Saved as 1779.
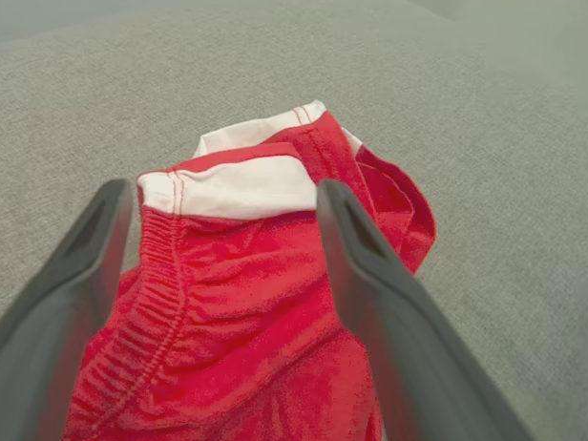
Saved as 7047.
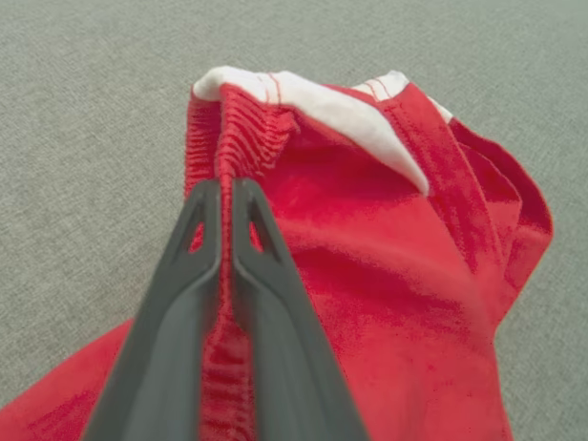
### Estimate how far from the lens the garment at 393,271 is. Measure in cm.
It's roughly 13.5 centimetres from the lens.

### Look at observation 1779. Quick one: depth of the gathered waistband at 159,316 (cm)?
Estimated at 14.6 centimetres.

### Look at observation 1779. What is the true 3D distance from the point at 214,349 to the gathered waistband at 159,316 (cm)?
Just about 2.1 centimetres.

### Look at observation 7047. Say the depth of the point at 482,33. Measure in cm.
The point at 482,33 sits about 36.9 centimetres away.

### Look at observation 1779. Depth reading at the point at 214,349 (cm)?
I'd estimate 15.3 centimetres.

